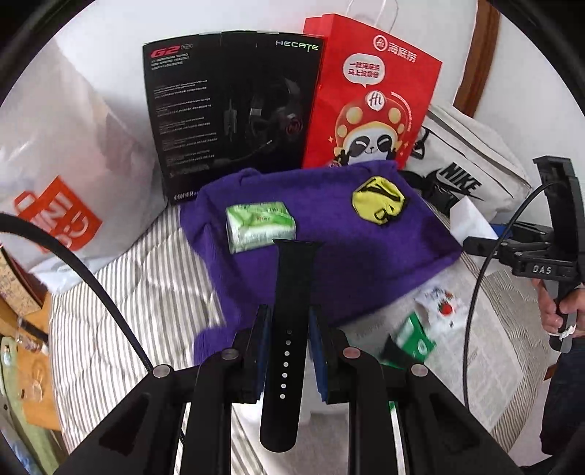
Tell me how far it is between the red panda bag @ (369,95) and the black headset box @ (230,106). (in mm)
Close to 203 mm.
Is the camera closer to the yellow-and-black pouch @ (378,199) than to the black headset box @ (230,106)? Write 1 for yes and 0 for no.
0
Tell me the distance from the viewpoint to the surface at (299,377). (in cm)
10.8 cm.
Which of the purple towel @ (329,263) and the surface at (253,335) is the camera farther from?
The purple towel @ (329,263), by depth.
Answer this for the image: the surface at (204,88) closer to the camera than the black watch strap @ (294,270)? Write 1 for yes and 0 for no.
0
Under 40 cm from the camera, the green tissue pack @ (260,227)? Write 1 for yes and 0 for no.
1
